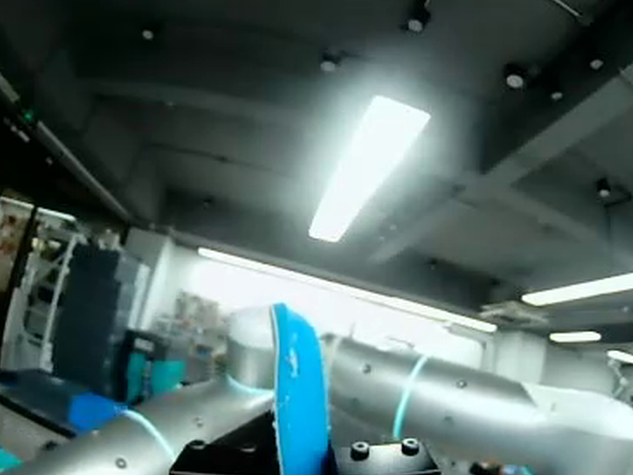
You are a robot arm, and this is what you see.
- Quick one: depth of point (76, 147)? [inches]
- 119.1 in.
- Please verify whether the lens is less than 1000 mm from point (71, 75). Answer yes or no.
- No.
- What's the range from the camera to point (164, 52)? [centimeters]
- 239.2 cm.
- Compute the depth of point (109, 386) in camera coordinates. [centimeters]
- 152.3 cm.
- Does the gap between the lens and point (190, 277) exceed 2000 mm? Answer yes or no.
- Yes.
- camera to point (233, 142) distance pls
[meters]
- 3.146 m.
